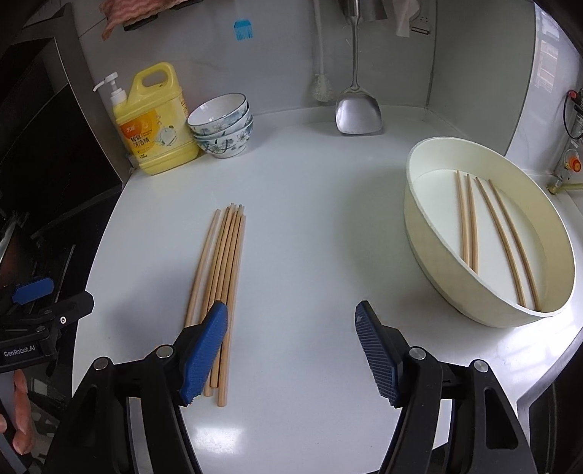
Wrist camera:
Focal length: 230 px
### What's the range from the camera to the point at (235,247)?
0.286 m

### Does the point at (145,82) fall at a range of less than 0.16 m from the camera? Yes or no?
no

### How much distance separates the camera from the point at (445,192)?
0.281 m

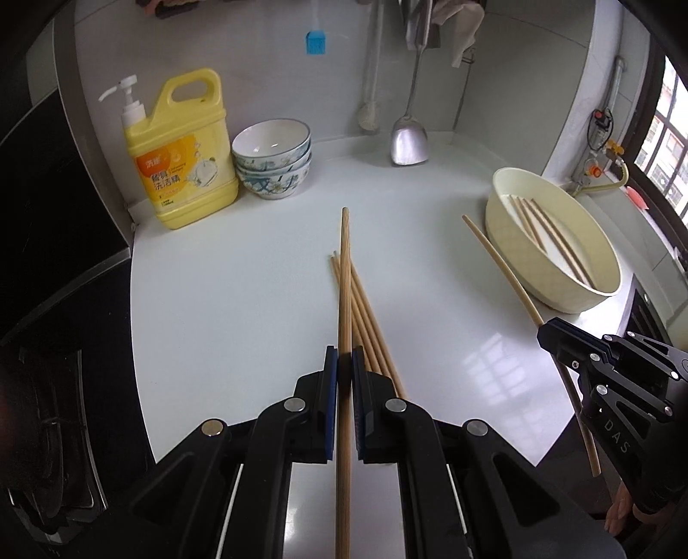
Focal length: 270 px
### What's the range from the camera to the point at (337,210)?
0.383 m

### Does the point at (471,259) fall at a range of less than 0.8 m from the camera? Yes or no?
yes

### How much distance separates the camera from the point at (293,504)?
0.169 m

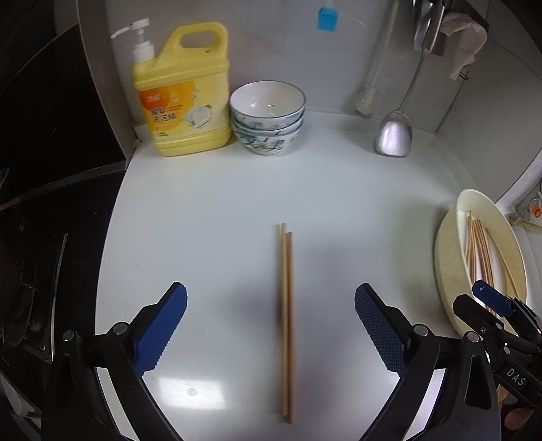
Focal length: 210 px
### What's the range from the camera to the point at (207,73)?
0.228 m

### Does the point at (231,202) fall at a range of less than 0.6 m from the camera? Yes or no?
yes

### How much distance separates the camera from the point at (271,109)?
0.322 m

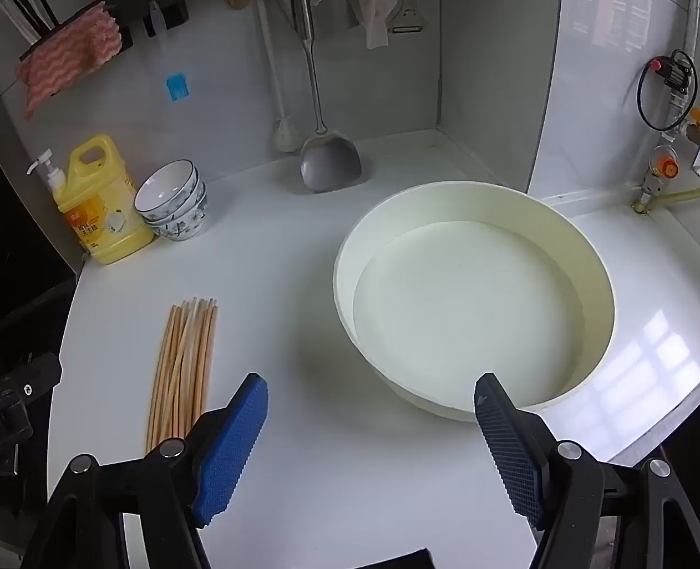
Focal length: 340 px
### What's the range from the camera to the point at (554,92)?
0.297 m

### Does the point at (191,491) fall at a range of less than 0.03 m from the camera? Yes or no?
no

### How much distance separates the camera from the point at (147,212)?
0.441 m

